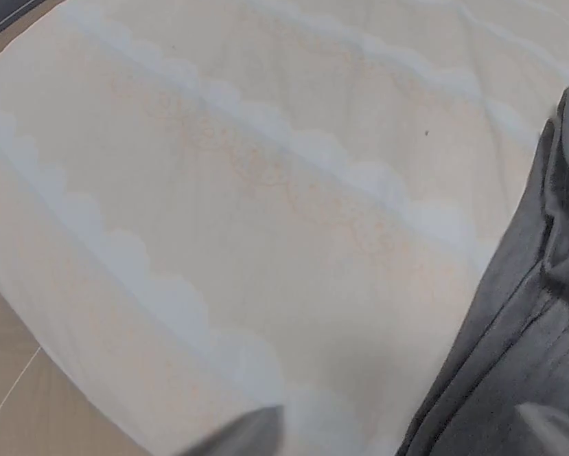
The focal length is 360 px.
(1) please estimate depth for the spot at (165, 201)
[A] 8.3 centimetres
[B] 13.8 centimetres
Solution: B
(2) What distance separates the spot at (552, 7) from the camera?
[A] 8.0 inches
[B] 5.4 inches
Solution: A
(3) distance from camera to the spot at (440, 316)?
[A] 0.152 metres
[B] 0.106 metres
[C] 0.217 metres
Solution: B
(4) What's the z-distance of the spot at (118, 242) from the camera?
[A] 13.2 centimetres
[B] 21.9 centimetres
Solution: A
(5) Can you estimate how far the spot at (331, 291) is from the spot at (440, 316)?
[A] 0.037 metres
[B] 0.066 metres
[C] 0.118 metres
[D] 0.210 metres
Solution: A
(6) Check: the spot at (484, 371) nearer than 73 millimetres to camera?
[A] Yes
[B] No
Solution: B
